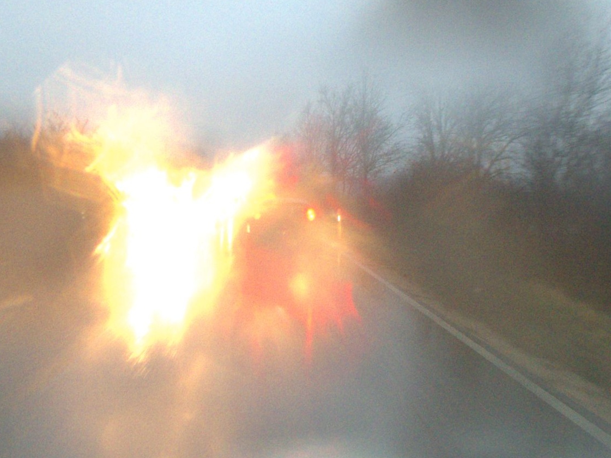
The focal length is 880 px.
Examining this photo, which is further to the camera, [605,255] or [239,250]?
[239,250]

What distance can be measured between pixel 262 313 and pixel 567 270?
237 inches

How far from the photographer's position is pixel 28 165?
41211mm

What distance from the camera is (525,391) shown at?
23.5 ft

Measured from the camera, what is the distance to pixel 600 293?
14755 mm

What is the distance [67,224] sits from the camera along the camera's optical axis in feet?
102

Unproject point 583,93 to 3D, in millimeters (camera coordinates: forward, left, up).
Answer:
(19478, -6128, 2857)

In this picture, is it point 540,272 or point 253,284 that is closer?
point 253,284

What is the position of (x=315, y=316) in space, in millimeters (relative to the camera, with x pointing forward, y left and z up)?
(18129, -198, -1711)

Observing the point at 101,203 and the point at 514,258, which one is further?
the point at 101,203

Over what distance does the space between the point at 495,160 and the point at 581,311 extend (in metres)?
14.3

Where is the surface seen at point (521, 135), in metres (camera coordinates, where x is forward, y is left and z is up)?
(20.11, -4.93, 2.04)

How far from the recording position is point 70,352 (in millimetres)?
8547

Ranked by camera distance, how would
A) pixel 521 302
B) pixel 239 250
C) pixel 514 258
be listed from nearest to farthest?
pixel 521 302
pixel 239 250
pixel 514 258

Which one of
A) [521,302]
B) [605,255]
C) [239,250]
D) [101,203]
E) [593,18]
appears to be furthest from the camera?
[101,203]

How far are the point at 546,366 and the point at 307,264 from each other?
10038mm

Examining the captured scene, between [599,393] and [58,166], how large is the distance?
39964 mm

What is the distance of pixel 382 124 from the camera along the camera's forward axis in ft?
165

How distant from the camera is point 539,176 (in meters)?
19.4

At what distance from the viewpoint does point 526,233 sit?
19608 millimetres

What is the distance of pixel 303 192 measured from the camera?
1792cm

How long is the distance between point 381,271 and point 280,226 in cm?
231

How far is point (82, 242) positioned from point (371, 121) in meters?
26.5
